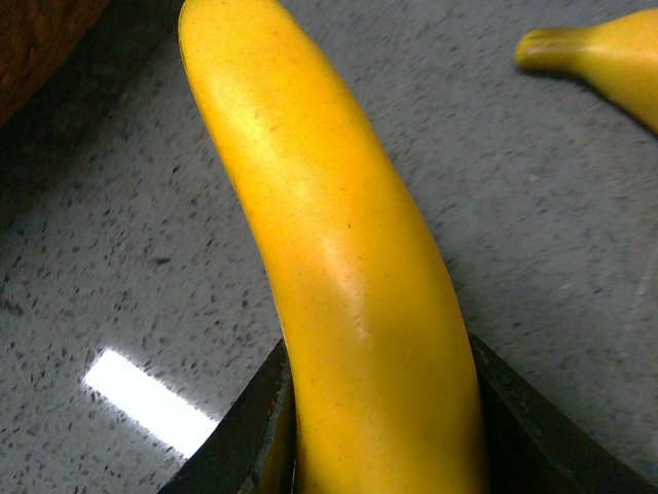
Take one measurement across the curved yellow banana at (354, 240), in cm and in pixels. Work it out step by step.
Real span ≈ 3.2 cm
Edges: (265, 264), (423, 223)
Span in the image = √((423 - 265)² + (264 - 223)²) = 163 px
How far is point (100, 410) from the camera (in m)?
0.130
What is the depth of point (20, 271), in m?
0.146
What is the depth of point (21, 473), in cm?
12.4
